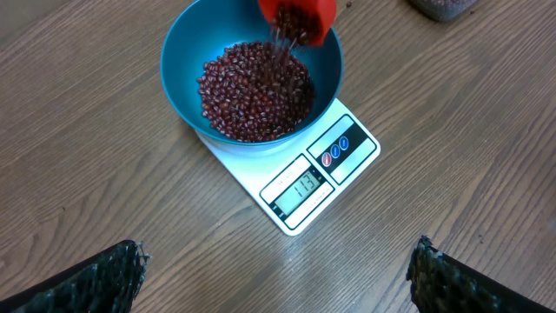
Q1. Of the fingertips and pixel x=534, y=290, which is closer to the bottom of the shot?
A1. pixel x=534, y=290

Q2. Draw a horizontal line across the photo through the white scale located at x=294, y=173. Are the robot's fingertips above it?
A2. no

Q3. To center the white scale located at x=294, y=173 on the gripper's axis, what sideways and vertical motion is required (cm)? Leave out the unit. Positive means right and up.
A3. (+1.6, -8.1)

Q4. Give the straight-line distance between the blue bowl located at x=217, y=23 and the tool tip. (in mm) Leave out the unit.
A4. 277

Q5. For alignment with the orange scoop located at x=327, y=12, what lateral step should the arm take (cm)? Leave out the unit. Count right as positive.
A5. +3.6

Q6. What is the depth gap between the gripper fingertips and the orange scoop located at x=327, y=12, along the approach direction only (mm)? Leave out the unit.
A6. 169

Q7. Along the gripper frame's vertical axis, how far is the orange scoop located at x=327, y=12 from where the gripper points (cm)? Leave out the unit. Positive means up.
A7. +7.7

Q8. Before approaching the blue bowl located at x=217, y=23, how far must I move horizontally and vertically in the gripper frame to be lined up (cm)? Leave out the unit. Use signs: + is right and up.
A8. (-6.6, +6.9)

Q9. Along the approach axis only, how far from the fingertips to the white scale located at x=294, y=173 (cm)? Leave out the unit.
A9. 20.2

